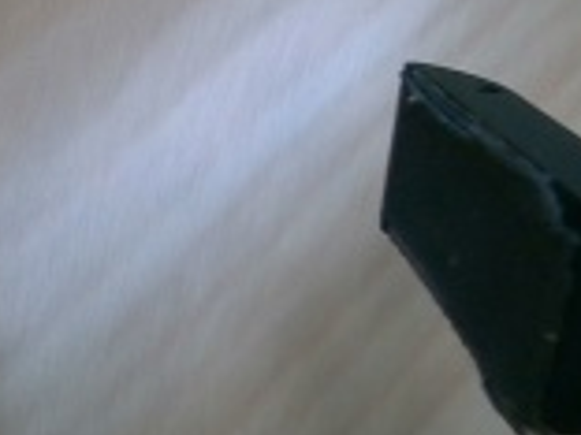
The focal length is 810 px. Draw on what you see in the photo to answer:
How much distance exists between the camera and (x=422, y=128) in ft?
0.338

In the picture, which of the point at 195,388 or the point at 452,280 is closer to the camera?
the point at 452,280

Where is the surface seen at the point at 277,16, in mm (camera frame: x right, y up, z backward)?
(-2, 35, -142)

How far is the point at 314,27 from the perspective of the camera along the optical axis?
143 millimetres

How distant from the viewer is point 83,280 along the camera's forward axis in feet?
0.394

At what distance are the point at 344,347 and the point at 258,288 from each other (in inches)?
0.59

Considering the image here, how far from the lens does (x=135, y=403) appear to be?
0.117 m

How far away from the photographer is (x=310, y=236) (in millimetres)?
132

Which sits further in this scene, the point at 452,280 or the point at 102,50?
the point at 102,50

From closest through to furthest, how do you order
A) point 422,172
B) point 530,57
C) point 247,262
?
point 422,172, point 247,262, point 530,57

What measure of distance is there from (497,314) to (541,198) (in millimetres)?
15

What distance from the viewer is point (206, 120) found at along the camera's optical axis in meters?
0.133

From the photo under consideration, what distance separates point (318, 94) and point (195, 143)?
0.023 meters

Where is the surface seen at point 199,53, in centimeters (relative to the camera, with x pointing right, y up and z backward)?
(-1.5, 2.8, -13.6)

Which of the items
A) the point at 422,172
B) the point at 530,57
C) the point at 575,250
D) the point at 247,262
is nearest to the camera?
the point at 575,250

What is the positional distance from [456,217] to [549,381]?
21mm

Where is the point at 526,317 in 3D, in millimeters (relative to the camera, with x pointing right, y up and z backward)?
(22, -9, -87)

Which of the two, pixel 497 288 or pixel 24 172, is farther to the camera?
pixel 24 172

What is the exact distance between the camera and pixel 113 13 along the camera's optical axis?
0.135m

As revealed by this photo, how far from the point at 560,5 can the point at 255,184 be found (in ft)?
0.222

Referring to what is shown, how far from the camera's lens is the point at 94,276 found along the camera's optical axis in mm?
121

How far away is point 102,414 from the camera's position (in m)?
0.116

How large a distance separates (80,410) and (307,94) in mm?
63
